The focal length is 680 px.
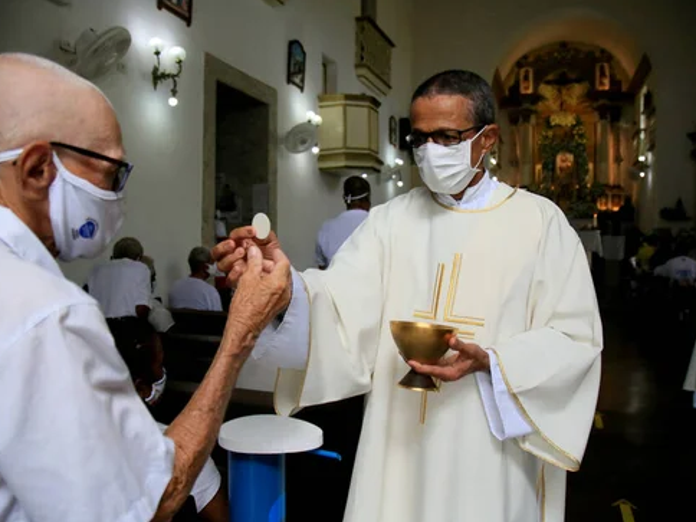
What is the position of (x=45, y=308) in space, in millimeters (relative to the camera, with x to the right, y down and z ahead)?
(-462, 72, 1028)

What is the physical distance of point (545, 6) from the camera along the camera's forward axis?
1821cm

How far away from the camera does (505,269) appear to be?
2033 millimetres

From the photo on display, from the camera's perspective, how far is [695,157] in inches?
697

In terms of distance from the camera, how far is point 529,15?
18235 mm

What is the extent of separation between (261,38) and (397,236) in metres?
7.46

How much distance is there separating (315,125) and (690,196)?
41.1 feet

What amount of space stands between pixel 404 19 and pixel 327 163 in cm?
823

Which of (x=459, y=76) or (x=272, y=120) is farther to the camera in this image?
(x=272, y=120)

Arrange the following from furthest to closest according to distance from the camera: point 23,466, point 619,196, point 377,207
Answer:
point 619,196 > point 377,207 > point 23,466

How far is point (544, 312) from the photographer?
6.47 ft

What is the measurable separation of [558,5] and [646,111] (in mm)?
4888

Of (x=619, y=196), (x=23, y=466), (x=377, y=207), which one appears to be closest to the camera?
(x=23, y=466)

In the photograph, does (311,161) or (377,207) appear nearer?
(377,207)

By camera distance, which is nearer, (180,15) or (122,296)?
(122,296)

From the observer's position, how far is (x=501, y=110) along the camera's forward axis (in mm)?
26813

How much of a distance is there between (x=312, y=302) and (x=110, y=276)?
3.45 meters

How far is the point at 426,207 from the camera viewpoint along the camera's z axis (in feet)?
7.22

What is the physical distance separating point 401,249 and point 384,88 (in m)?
13.2

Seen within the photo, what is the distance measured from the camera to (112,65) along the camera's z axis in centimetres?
605

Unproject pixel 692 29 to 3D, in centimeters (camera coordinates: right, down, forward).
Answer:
(892, -600, 1758)

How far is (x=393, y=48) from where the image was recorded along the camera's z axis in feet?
51.3

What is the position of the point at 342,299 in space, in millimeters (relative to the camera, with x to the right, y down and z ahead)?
(-15, 114, 1978)
